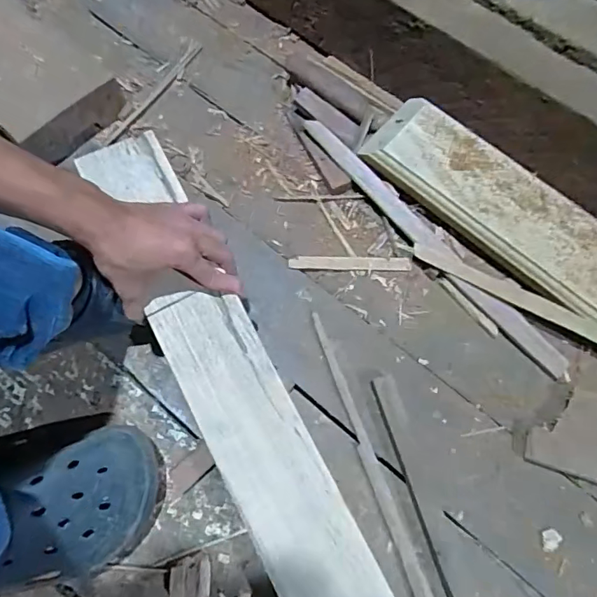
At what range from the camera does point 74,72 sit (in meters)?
0.55

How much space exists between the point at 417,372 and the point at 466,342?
0.07m

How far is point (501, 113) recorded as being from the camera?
1.734 ft

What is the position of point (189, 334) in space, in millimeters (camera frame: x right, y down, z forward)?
(-101, 33, 428)

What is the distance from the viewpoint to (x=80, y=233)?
366 millimetres

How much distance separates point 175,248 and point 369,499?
308 mm

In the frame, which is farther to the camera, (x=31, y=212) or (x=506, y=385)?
(x=506, y=385)

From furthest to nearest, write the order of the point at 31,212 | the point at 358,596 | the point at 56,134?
the point at 56,134 > the point at 358,596 > the point at 31,212

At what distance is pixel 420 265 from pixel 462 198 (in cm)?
8.7

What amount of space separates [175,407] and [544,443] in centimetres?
37.4

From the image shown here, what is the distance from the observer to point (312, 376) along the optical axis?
50.3cm

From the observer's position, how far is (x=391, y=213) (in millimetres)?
563

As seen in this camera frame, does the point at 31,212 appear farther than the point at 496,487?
No

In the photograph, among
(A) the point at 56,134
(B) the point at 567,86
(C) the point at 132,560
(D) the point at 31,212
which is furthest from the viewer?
(A) the point at 56,134

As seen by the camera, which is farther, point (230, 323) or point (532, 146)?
point (532, 146)

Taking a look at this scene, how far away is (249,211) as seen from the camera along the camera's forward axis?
0.57 meters

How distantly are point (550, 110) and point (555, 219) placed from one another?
0.376 feet

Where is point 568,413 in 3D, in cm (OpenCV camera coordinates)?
(27.2, 11.6, 49.4)

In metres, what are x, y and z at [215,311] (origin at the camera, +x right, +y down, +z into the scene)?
(-0.079, 0.012, 0.437)

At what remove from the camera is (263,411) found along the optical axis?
42.1 cm

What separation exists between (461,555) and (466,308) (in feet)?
0.82

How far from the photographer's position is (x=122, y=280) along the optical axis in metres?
0.40

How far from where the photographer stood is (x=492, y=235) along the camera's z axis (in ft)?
1.74
